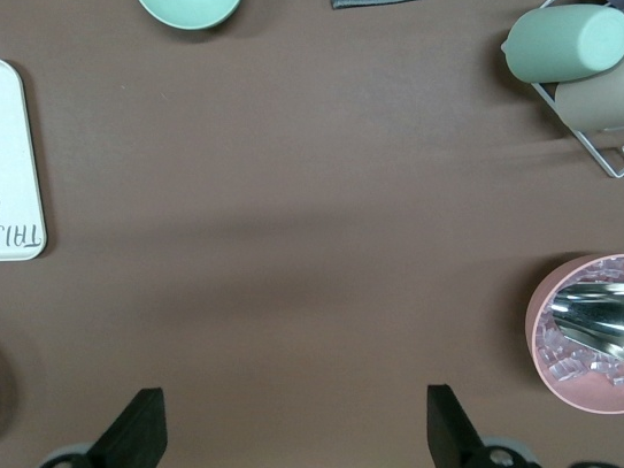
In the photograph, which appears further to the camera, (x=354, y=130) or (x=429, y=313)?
(x=429, y=313)

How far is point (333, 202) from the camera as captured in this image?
1.922 feet

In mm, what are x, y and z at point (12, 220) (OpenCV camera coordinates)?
(-413, -19, 621)

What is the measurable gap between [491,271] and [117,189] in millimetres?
513

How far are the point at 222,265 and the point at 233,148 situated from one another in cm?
15.8

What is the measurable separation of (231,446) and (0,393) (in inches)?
14.00

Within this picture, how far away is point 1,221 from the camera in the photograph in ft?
2.041

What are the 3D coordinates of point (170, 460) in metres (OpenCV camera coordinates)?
(-0.214, 0.343, 0.679)

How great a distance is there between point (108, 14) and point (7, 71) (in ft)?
0.505

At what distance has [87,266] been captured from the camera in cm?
62.8

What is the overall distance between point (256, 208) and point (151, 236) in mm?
152

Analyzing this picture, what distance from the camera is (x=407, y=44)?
1.776 ft

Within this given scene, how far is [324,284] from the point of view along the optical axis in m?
0.608

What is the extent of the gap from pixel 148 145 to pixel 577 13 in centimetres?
50.6

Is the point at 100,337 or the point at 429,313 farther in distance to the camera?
the point at 100,337

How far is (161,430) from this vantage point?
0.149 m

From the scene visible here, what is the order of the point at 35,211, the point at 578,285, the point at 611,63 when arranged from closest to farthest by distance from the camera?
the point at 611,63 → the point at 578,285 → the point at 35,211

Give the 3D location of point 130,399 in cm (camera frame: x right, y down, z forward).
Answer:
(-26.8, 24.4, 66.4)

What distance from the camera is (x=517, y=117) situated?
0.547 m

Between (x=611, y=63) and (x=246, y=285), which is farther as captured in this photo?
(x=246, y=285)

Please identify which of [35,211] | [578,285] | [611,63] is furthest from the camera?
[35,211]

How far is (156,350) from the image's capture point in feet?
2.115

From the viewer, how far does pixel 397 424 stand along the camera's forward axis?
2.097 ft
